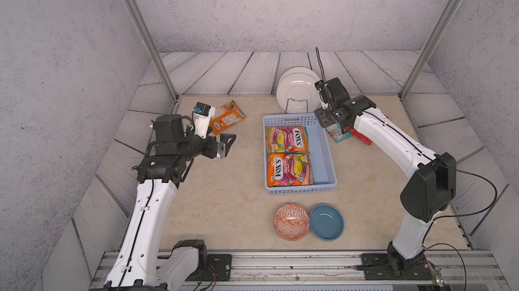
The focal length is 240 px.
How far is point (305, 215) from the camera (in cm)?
80.8
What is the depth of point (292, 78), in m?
1.054
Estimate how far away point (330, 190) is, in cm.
89.7
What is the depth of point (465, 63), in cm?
86.6
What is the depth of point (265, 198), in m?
0.895
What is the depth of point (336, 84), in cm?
67.1
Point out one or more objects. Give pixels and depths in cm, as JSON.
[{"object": "blue bowl", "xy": [326, 222], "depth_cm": 82.7}, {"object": "metal wire plate rack", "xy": [289, 99], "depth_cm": 104.3}]
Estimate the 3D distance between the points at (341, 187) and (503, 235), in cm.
48.3
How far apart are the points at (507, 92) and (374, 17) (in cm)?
49.6
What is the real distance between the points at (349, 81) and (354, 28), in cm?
28.9
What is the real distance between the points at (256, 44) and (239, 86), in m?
0.259
